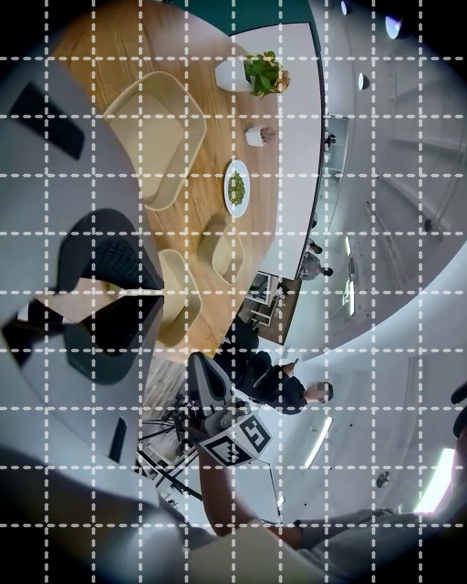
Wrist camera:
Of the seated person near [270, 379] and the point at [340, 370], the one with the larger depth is the point at [340, 370].
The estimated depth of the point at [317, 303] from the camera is 464 centimetres.
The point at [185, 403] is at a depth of 199 centimetres.
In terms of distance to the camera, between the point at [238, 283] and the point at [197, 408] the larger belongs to the point at [238, 283].
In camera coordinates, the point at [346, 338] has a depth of 185 centimetres.
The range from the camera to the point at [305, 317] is 451 centimetres.
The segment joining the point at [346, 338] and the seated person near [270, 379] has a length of 175 centimetres.
